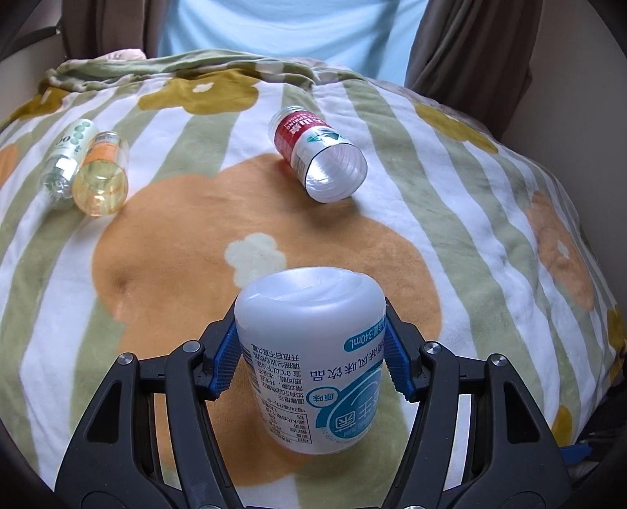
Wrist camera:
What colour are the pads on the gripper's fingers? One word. Blue
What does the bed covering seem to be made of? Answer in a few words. Soft fabric
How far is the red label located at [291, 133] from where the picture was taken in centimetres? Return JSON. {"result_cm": 23.3}
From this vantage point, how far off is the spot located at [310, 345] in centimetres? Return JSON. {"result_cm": 7.7}
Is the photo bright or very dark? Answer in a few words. Fairly bright, indoor lighting
